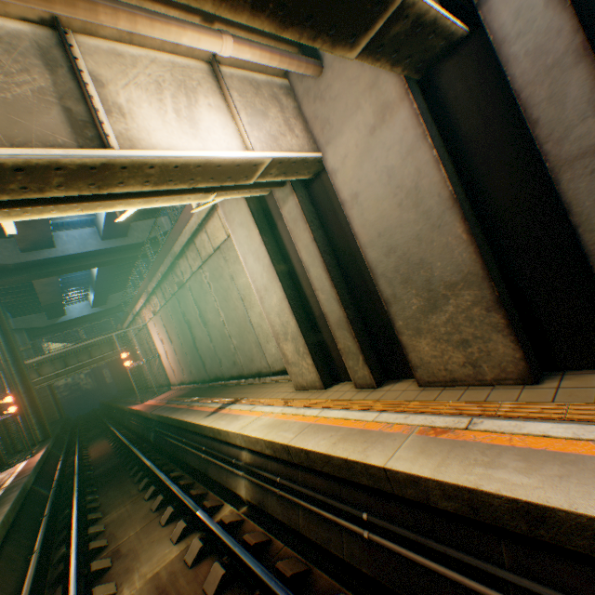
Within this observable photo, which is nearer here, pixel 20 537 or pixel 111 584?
pixel 111 584

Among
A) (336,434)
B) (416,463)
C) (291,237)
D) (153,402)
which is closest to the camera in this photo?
(416,463)

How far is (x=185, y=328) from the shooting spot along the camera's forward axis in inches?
602

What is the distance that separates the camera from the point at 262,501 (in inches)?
222

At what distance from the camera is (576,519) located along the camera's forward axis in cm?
206

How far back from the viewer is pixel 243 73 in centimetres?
460

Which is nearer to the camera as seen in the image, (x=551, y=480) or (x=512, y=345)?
(x=551, y=480)

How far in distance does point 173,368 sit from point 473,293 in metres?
19.2

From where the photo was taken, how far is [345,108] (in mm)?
4422

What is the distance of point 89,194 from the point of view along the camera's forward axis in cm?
340

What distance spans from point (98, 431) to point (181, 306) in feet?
56.9

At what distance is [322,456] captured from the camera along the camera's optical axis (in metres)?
4.23

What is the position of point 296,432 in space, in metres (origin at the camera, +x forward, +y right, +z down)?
(5.18, -0.02, 2.35)

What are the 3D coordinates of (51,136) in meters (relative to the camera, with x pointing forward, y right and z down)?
(2.86, -2.37, -1.55)

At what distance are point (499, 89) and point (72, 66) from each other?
4.68 metres

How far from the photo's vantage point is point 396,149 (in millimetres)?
4051

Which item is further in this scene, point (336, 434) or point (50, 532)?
point (50, 532)

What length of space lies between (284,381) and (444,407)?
581 cm

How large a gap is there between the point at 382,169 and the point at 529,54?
1.81m

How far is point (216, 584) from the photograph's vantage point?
4188 mm

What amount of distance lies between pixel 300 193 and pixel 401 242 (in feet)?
7.64

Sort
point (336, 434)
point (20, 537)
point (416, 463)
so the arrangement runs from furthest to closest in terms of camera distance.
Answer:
point (20, 537) → point (336, 434) → point (416, 463)

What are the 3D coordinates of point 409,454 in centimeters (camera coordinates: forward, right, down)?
(337, 127, 177)
